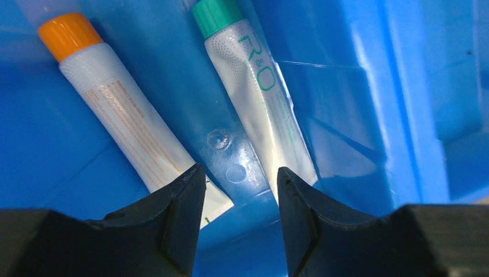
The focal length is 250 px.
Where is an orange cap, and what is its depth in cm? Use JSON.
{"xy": [71, 36], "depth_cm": 13.6}
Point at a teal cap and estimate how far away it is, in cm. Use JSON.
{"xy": [217, 15], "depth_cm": 14.5}
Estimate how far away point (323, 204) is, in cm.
8.4
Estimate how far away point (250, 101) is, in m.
0.161
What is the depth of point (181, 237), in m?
0.094
